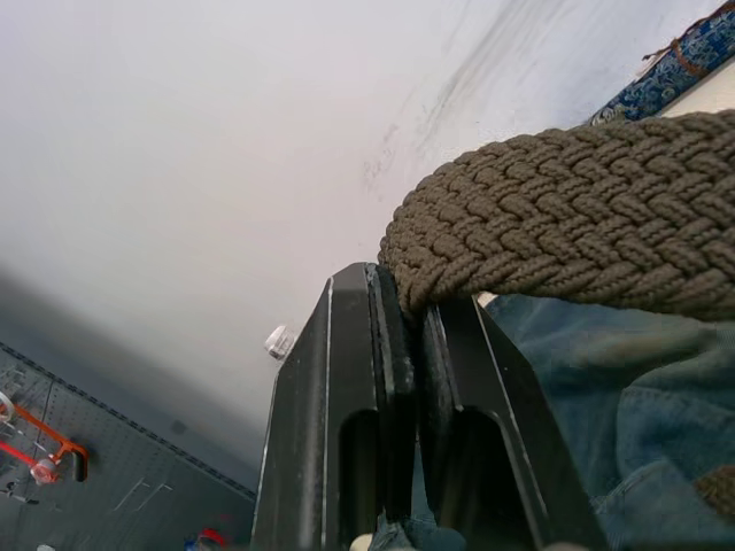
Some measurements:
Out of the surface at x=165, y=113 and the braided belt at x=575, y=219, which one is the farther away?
the surface at x=165, y=113

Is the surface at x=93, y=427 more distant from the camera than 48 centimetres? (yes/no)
yes

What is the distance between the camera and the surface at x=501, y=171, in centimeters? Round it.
approx. 7 centimetres

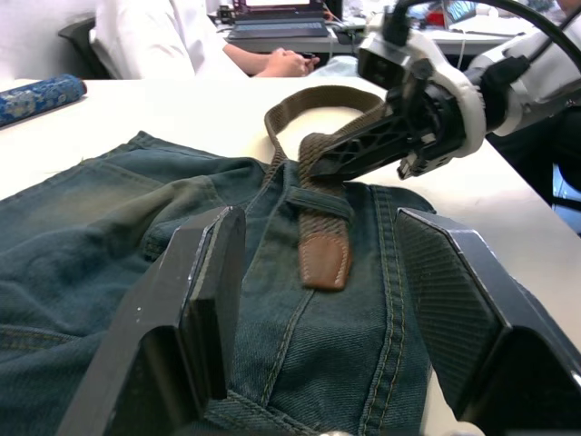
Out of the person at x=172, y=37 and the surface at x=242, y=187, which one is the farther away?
the person at x=172, y=37

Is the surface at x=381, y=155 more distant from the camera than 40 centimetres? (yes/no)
no

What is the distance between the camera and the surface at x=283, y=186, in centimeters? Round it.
approx. 27 centimetres

